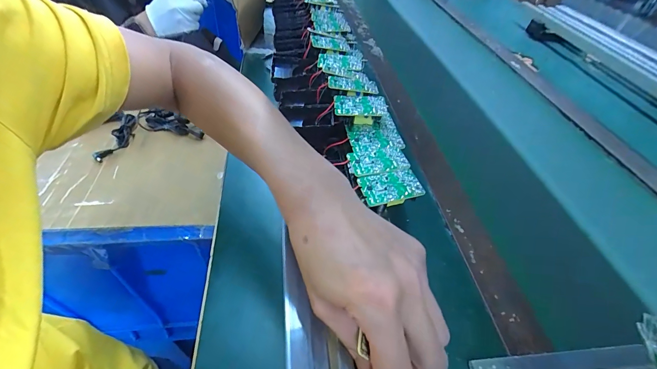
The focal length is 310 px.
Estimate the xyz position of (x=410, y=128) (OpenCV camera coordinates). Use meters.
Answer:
(0.147, -0.100, 0.549)

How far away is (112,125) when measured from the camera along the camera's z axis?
1.773 feet

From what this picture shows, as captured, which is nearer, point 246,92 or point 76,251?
point 246,92

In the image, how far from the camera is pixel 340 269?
17.8cm

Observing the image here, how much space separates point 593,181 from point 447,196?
0.980ft

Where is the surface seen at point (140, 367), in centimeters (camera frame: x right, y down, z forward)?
(-22.6, 22.0, 37.0)

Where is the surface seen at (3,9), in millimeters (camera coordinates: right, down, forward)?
(-211, -114, 200)

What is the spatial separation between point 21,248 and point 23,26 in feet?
0.510

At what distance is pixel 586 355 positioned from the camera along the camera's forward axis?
0.958 feet

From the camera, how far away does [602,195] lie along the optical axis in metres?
0.540

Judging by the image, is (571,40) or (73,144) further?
(571,40)

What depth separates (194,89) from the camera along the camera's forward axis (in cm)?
28.6

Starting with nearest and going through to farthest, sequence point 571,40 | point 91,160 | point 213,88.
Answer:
point 213,88
point 91,160
point 571,40

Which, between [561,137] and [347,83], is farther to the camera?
[561,137]

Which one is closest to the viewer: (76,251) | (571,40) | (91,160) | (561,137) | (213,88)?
(213,88)

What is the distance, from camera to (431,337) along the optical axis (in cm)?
18.4

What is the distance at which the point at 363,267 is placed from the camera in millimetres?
174

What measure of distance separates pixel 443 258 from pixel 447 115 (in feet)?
1.292

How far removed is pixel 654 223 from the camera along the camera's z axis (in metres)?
0.471

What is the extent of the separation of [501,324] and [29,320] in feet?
1.353

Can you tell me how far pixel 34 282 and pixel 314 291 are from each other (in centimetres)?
21.3

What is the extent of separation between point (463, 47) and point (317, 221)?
920 mm

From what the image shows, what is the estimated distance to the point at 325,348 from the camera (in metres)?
0.243
